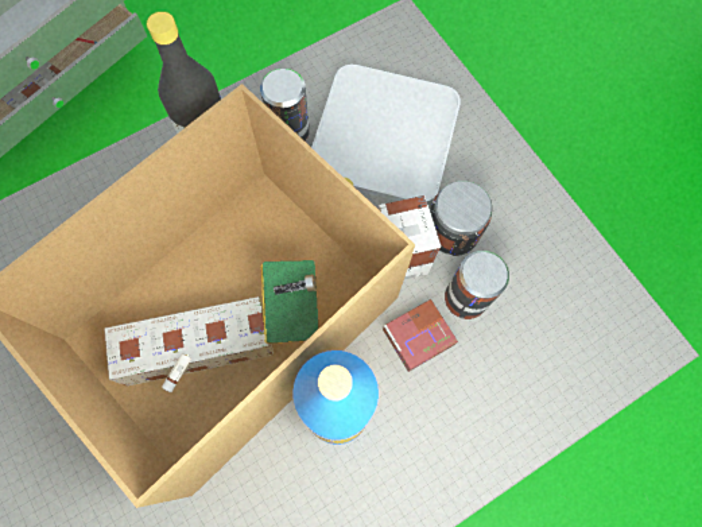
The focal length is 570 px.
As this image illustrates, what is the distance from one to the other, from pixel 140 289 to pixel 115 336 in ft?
0.36

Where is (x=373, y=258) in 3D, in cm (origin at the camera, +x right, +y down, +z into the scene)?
(3.1, -0.7, 78.9)

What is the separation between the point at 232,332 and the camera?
76.4cm

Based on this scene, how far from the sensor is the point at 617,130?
1810mm

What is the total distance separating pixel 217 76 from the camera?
72.95 inches

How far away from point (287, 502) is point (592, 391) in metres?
0.46

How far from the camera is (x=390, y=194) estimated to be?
90.0 centimetres

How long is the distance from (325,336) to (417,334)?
0.21 metres

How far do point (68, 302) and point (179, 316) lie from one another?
0.492 feet

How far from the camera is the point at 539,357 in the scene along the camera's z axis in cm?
83.1

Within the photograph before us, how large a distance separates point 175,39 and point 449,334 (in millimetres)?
517

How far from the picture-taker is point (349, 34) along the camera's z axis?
3.346ft

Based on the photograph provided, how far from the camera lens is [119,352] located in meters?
0.75

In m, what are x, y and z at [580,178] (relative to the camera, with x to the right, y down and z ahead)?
(0.696, -0.257, 1.750)

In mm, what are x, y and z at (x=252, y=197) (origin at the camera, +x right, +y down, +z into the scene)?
(-156, -104, 907)

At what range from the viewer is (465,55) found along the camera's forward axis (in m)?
1.90

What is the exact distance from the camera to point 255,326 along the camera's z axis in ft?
2.52
